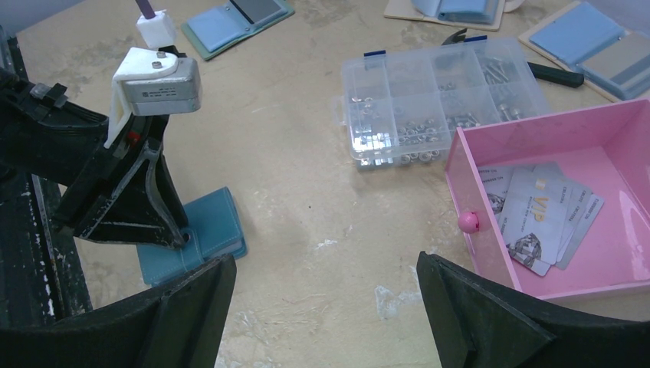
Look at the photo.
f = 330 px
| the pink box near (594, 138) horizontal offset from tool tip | Right: 27 centimetres |
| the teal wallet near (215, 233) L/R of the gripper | Left |
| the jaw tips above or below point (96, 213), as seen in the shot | Below |
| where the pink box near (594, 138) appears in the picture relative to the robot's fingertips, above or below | Above |
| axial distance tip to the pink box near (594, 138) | 19 centimetres |
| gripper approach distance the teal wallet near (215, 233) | 13 centimetres |
